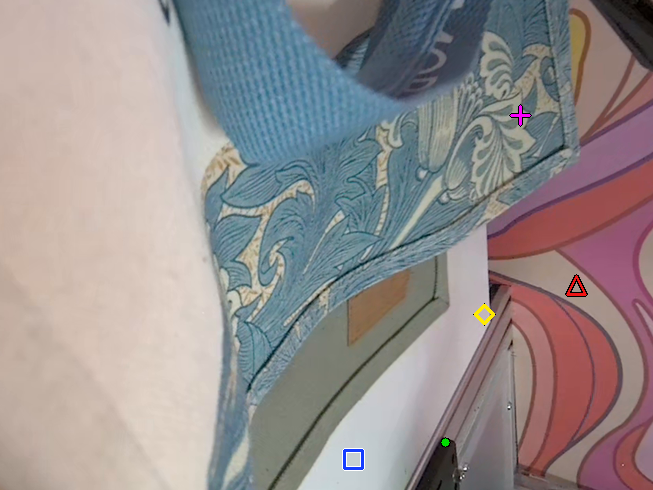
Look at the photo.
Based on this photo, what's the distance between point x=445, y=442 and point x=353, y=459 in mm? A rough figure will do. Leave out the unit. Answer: 170
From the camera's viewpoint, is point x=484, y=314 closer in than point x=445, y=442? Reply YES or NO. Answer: NO
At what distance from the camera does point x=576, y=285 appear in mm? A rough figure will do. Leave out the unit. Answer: 627
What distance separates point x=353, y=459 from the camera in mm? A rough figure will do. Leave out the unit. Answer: 350
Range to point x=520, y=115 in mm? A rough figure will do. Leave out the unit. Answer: 310
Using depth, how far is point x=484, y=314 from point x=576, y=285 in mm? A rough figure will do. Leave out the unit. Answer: 110
